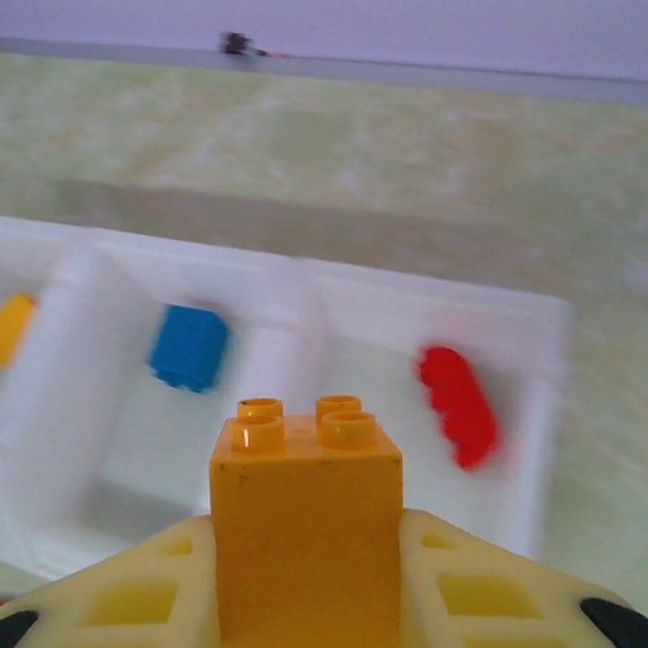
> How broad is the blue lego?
I'd put it at 3.8 cm.
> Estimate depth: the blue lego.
I'd say 30.6 cm.
